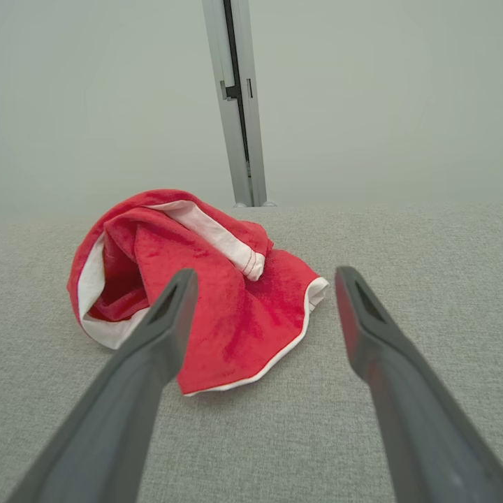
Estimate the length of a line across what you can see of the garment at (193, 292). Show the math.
True size ≈ 16.4 cm
Endpoints: (90, 230), (289, 350)
Size in pixels = √((289 − 90)² + (350 − 230)²) = 232 px
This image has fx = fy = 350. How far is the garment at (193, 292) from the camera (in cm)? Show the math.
Distance = focal length × true size ÷ size in pixels = 350 × 16.4 ÷ 232 = 24.7 cm
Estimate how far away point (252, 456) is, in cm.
19.6
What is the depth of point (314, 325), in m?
0.267
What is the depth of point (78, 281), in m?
0.241
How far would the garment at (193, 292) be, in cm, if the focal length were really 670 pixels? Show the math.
Distance = focal length × true size ÷ size in pixels = 670 × 16.4 ÷ 232 = 47.4 cm
